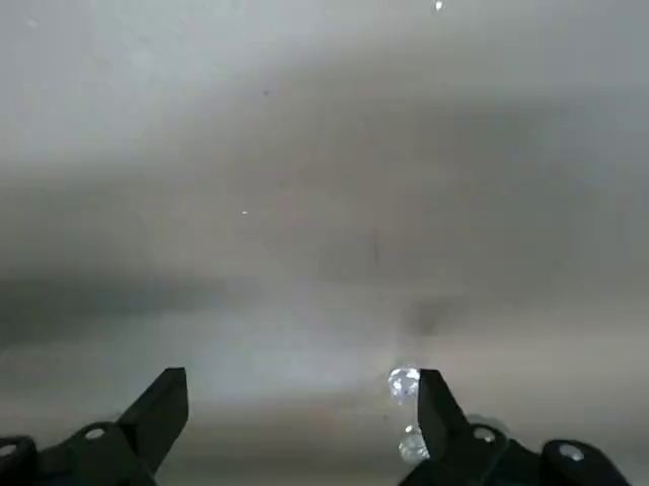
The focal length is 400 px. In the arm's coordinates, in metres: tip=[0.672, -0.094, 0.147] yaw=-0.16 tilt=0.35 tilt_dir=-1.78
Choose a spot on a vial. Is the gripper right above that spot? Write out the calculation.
Vial: at (404, 382)
Spot straight below the gripper: (321, 227)
Offset right in the image ≈ 0.071 m
Offset up in the image ≈ -0.153 m
Image right, in the arm's axes = (cos(yaw), sin(yaw)) = (cos(-0.16), sin(-0.16)) = (0.987, -0.159)
Image up, in the arm's axes = (-sin(yaw), cos(yaw)) = (0.159, 0.987)
Move = offset right * image right + offset up * image up = 0.071 * (0.987, -0.159) + (-0.153) * (0.159, 0.987) = (0.046, -0.162) m
New position = tip + move = (0.672, -0.094) + (0.046, -0.162) = (0.718, -0.256) m
Length of the move = sqrt(0.046^2 + (-0.162)^2) = 0.168 m
Lined up (within 0.02 m)? 0.168 >= 0.02, so no
